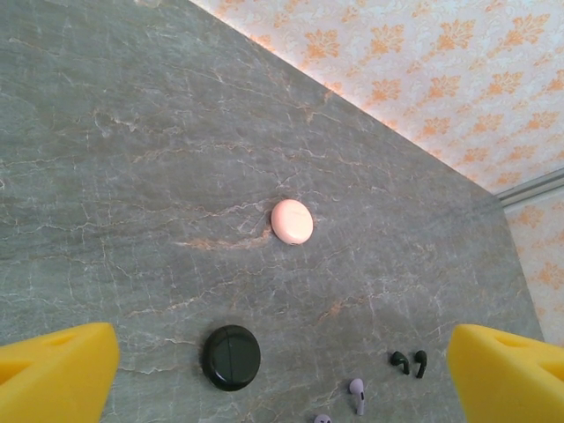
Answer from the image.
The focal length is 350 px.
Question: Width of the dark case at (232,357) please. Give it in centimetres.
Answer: 4.8 centimetres

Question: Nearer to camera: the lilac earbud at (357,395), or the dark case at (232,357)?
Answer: the dark case

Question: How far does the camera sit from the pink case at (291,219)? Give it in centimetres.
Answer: 36.2 centimetres

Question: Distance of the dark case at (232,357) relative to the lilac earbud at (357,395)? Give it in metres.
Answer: 0.152 metres

